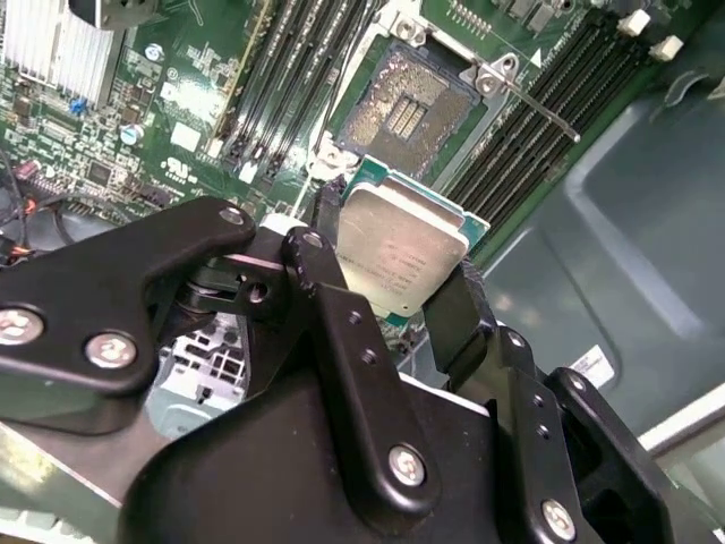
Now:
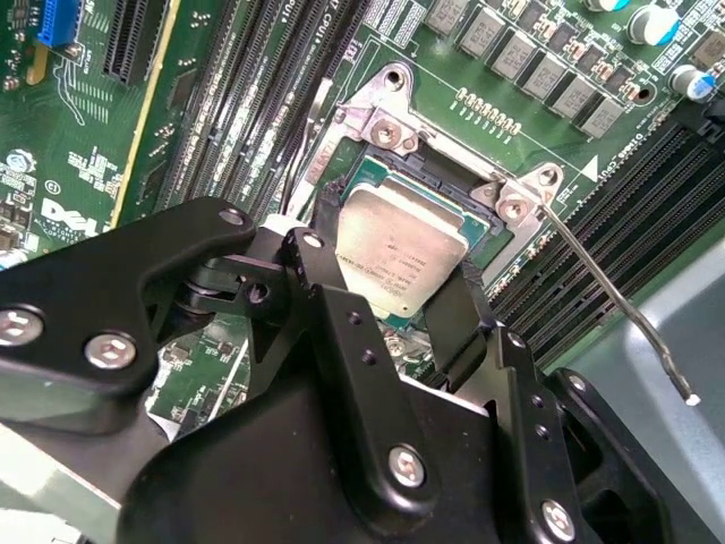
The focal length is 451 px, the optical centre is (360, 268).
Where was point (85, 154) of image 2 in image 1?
[200, 47]
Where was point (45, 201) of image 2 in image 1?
[165, 85]
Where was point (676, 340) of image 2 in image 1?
[596, 179]
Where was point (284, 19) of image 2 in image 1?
out of view
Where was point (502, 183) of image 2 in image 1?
[479, 65]
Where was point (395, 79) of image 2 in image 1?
out of view
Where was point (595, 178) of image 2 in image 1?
[539, 65]
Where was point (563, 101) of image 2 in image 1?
[517, 6]
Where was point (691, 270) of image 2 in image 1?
[606, 135]
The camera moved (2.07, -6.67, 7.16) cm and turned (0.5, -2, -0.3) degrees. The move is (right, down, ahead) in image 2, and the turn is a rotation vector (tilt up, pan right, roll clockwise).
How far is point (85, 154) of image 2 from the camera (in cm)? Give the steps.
In image 1: (200, 47)
Lens distortion: small
Without the rotation = (200, 47) rotated by (-0.5, 2, 0.3) degrees = (219, 54)
Parallax in x = 219 - 85 = 134 px
Pixels from centre = 219 - 360 = -141 px
Depth = (focal length * move right - pixels from centre * move ahead) / parallax = (451 * 2.07 - (-141) * 7.16) / 134 = (933.57 - (-1009.56)) / 134 = 1943.13 / 134 = 14.5 cm
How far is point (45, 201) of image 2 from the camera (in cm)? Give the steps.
In image 1: (165, 85)
Lens distortion: small
Without the rotation = (165, 85) rotated by (-0.5, 2, 0.3) degrees = (185, 91)
Parallax in x = 185 - 45 = 140 px
Pixels from centre = 185 - 360 = -175 px
Depth = (focal length * move right - pixels from centre * move ahead) / parallax = (451 * 2.07 - (-175) * 7.16) / 140 = (933.57 - (-1253)) / 140 = 2186.57 / 140 = 15.6 cm
